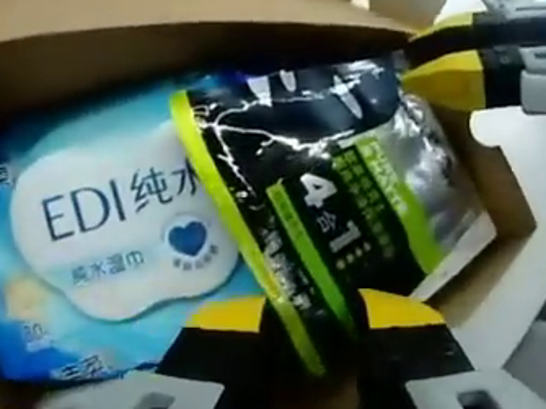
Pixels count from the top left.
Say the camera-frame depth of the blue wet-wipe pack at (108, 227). around 129 mm
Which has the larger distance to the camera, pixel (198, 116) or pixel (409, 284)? pixel (409, 284)
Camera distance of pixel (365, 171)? around 153 mm
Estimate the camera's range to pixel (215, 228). around 143 mm
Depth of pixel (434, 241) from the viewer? around 160 mm
